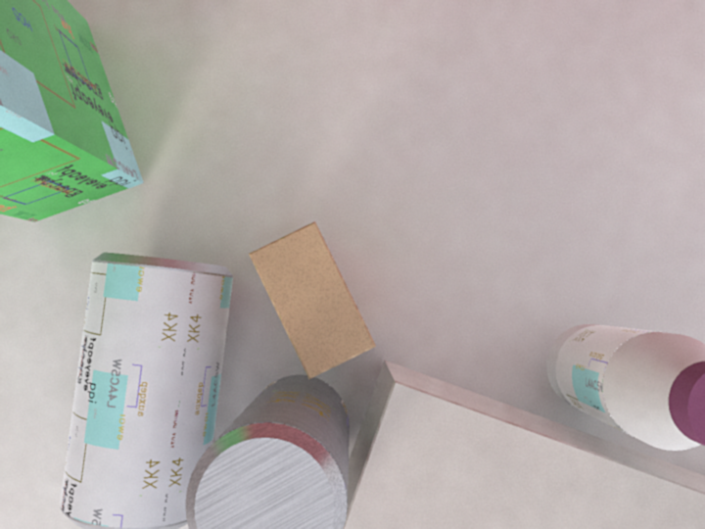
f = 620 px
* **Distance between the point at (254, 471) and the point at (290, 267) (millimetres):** 88
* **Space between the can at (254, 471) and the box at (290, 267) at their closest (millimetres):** 9
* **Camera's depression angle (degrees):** 87
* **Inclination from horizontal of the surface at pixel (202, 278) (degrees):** 47
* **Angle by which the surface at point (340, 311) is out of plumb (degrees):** 90
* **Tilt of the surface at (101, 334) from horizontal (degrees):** 28
